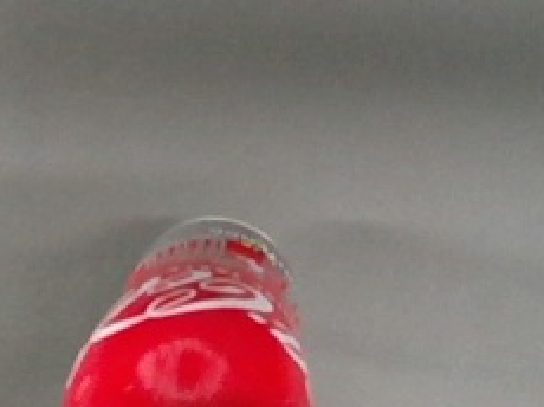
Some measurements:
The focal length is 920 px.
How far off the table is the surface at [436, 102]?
It's 0.0 centimeters up.
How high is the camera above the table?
The camera is at 35.0 centimeters.
